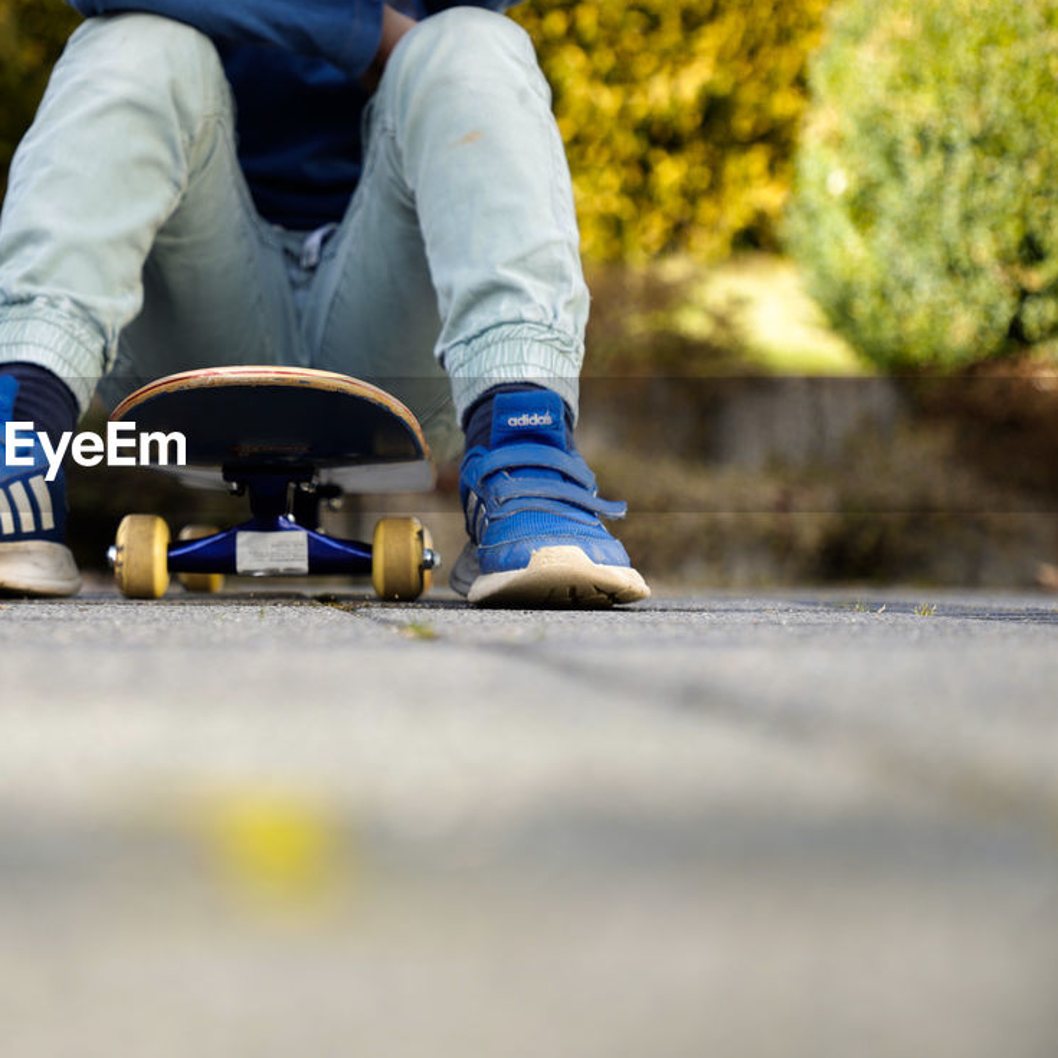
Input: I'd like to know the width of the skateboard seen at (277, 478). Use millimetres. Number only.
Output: 200
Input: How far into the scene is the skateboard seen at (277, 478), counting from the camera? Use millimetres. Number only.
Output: 1486
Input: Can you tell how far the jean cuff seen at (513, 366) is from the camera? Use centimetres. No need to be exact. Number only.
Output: 130
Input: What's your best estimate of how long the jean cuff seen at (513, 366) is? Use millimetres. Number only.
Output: 87
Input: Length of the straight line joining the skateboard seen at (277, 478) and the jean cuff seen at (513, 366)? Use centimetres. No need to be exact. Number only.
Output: 25
